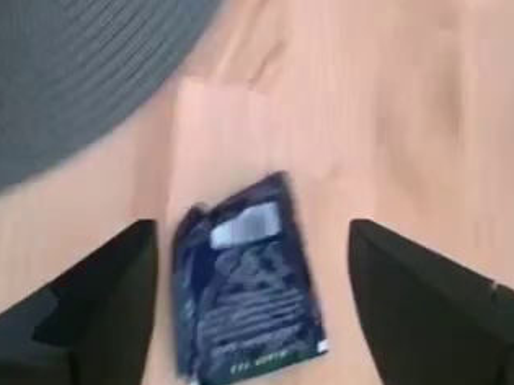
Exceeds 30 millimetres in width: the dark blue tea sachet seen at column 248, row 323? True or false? True.
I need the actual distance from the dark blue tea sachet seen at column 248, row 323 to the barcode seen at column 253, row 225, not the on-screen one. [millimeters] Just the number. 36
